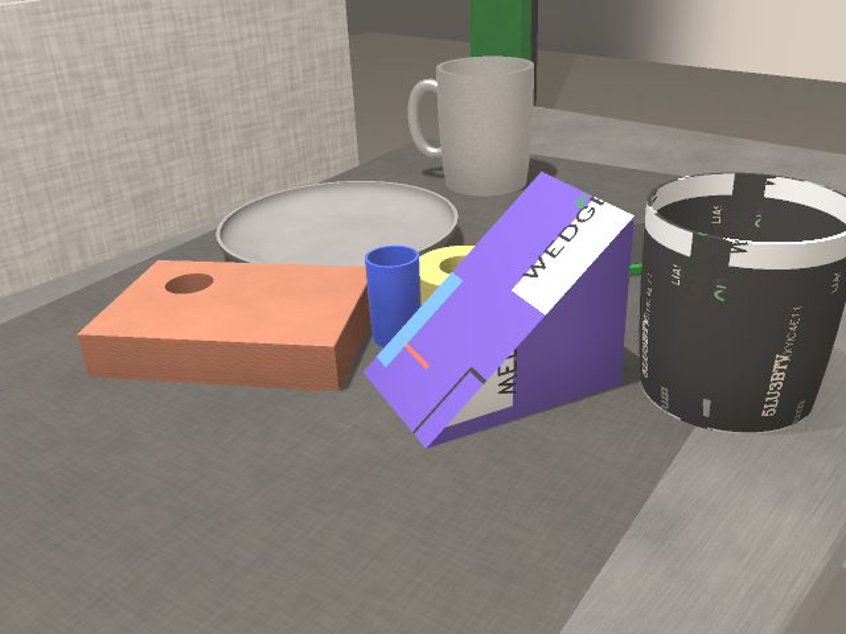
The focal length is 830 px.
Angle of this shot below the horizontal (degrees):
28
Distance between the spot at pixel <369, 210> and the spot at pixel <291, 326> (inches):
9.7
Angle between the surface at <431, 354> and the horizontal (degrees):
40
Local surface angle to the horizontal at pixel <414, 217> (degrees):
17
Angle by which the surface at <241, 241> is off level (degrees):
23
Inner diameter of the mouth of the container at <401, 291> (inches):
1.1
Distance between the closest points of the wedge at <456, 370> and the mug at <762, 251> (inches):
0.2
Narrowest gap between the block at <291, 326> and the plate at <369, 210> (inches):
0.3
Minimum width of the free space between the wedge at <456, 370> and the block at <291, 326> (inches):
0.3
